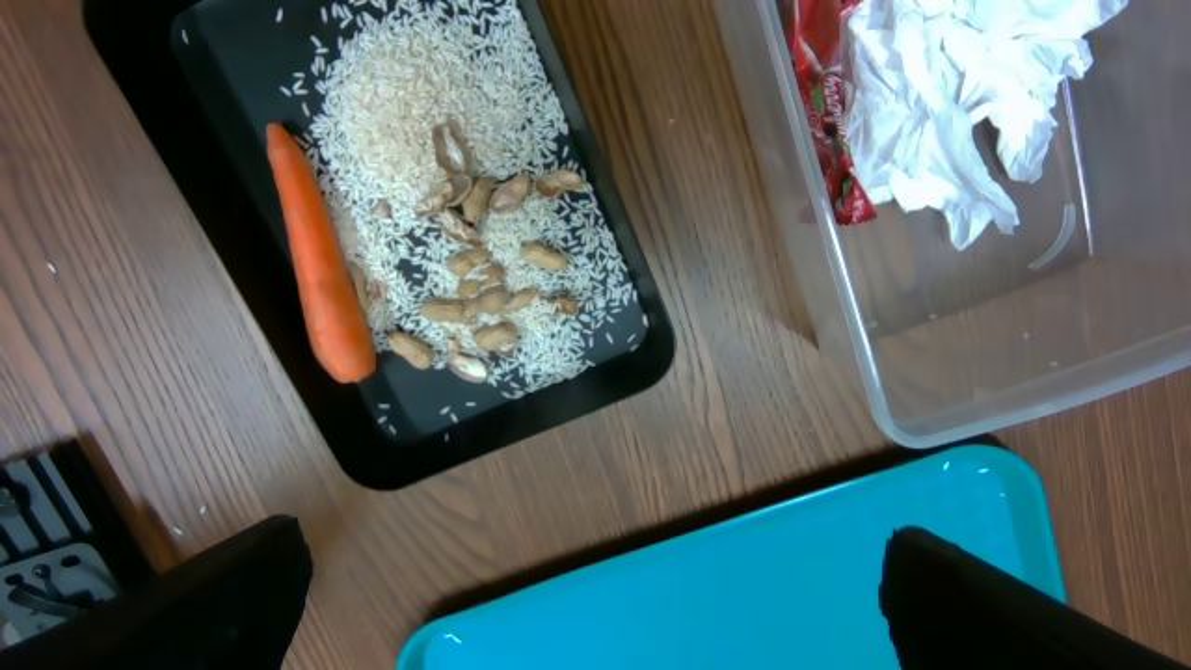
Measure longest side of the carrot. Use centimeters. about 13.4 centimetres
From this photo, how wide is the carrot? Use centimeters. about 2.2 centimetres
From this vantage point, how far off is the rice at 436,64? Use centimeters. about 29.6 centimetres
